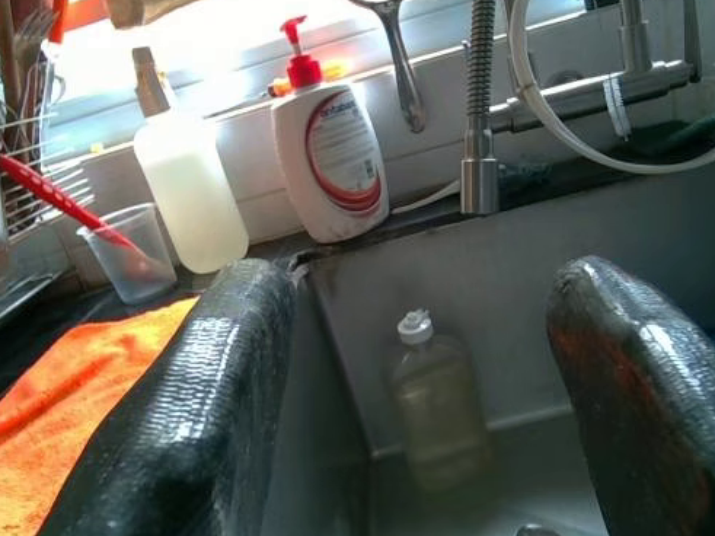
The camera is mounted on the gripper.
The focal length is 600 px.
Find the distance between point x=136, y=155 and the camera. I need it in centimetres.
approximately 52.3 cm
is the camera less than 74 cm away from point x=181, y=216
yep
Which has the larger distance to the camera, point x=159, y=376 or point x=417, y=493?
point x=417, y=493
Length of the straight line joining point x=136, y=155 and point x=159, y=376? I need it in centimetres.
approximately 50.4 cm
